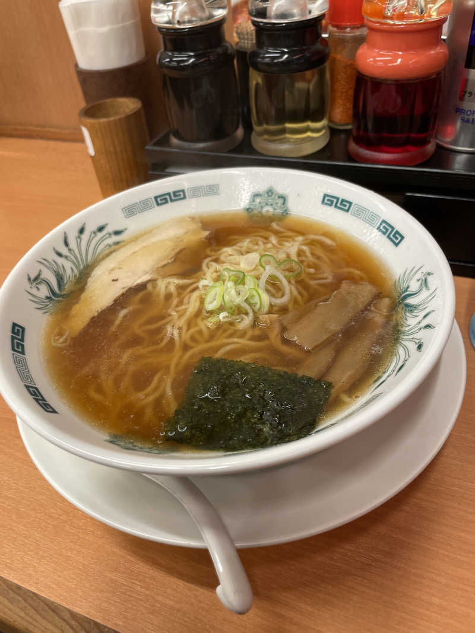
3D dist the white ceramic spoon @ column 214, row 542 to the bamboo cup @ column 116, row 142 - 0.305 m
the bamboo cup vs the white ceramic spoon closest - The white ceramic spoon
lens-to-white saucer plate distance - 0.268 m
range to the surface at column 293, row 388 - 0.294 m
the surface at column 259, row 525 distance from viewpoint - 0.257 m
